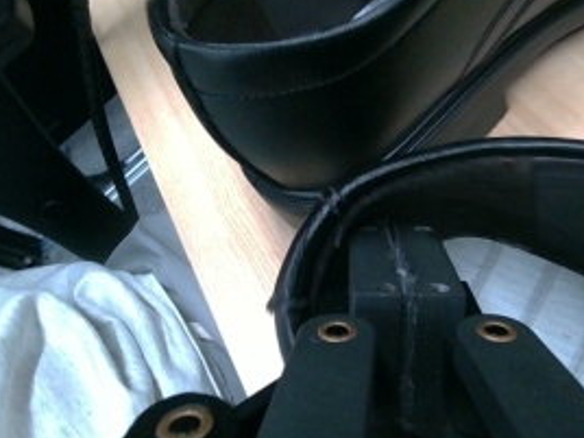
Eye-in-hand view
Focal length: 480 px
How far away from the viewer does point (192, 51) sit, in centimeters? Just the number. 11.6
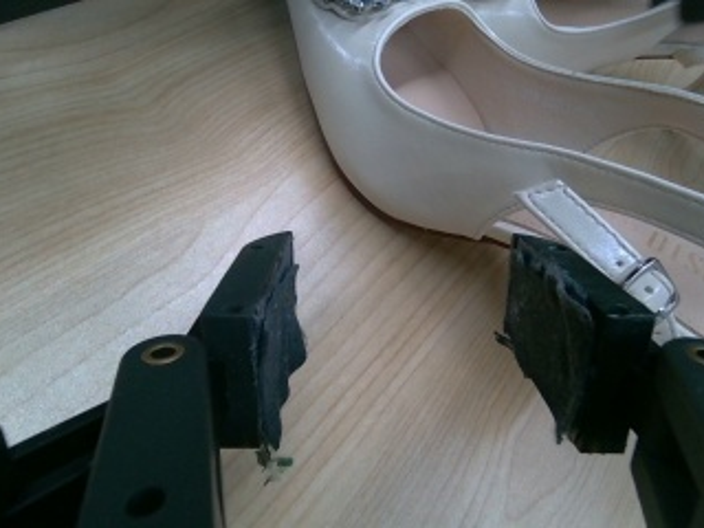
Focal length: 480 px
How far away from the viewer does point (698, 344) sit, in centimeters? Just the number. 7.0
